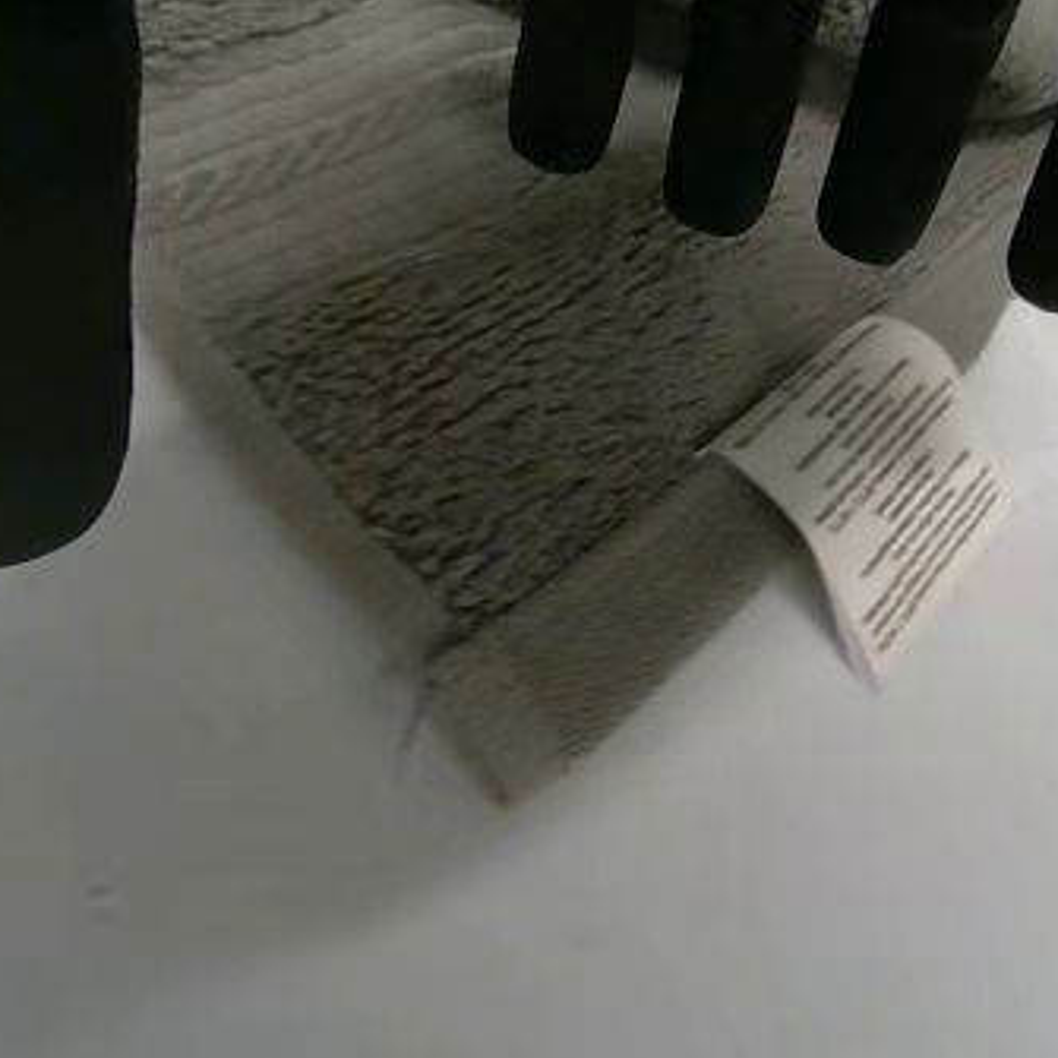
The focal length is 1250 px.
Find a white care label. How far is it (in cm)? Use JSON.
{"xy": [876, 487], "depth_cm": 17.7}
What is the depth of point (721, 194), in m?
0.155
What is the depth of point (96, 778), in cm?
12.2
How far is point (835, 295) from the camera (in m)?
0.192
